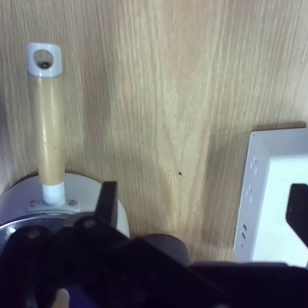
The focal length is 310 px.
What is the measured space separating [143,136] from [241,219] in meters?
0.172

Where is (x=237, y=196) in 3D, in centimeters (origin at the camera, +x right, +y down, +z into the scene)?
(10.8, 5.5, 41.0)

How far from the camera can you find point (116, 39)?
0.306 m

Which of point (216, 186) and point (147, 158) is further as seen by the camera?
point (216, 186)

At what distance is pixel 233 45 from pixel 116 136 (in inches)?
6.14

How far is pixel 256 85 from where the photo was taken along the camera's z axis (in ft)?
1.145

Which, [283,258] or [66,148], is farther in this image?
[283,258]

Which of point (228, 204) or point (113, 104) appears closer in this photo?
point (113, 104)

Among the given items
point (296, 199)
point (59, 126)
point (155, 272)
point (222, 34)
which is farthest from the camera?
point (222, 34)

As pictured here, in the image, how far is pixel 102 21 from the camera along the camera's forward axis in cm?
29.7

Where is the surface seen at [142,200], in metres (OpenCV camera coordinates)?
(-0.014, 0.058, 0.393)

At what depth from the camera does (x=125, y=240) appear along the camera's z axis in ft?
0.326

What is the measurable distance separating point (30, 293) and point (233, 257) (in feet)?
1.374

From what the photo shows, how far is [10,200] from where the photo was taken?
321 mm

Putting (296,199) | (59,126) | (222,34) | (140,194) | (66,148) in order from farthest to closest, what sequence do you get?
(140,194) → (66,148) → (222,34) → (59,126) → (296,199)

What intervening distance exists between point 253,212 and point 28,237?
1.031 ft

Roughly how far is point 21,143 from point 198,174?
0.207m

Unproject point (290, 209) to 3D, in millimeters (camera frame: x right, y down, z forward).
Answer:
(69, 28, 160)

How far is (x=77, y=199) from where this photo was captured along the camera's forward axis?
307 millimetres

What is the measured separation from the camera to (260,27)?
0.321m

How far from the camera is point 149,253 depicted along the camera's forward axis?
92mm

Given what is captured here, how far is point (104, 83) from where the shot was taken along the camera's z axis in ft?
1.061

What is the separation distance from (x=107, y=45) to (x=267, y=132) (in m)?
0.203
